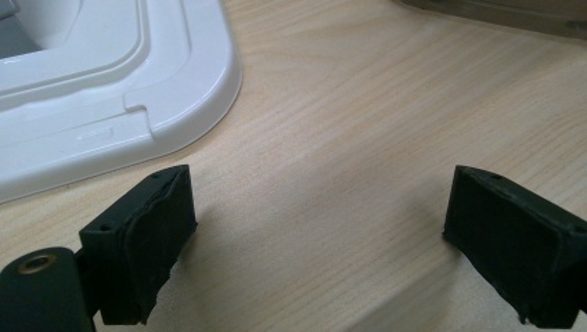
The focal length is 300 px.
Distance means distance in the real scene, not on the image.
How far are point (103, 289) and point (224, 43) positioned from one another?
0.329 feet

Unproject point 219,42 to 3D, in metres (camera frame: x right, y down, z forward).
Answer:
(-0.031, -0.052, 0.125)

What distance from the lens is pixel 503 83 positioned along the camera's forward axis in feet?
0.432

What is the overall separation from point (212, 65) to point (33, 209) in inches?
3.23

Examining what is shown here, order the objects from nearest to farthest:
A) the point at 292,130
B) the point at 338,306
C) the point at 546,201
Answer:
the point at 546,201 → the point at 338,306 → the point at 292,130

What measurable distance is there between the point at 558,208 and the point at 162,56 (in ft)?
0.468

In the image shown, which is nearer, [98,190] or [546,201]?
[546,201]

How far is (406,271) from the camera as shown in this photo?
96 millimetres

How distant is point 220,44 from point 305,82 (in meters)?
0.039

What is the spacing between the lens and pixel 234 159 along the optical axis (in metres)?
0.114

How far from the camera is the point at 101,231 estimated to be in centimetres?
5.8

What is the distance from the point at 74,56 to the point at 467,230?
0.158m

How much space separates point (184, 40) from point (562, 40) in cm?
17.7

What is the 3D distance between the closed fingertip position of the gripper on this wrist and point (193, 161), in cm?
4.8

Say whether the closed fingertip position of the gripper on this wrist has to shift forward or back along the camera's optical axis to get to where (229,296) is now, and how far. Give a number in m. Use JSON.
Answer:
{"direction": "back", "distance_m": 0.021}

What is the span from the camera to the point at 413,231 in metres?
0.102

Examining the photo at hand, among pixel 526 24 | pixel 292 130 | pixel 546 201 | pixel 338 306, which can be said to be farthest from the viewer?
pixel 526 24

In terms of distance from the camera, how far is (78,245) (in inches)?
3.89

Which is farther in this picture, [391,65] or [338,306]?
[391,65]

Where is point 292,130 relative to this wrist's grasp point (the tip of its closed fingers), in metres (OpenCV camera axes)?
(-0.010, -0.022, 0.007)

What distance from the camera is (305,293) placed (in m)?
0.093

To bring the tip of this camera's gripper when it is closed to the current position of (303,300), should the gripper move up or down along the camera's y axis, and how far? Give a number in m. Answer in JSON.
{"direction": "down", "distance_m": 0.034}

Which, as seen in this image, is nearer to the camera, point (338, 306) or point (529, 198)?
point (529, 198)

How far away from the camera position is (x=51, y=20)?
138 millimetres

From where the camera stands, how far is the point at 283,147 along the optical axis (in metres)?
0.116

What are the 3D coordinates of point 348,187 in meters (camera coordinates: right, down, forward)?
(0.020, 0.008, 0.109)

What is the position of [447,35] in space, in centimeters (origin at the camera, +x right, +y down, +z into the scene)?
(7.5, -6.4, 14.6)
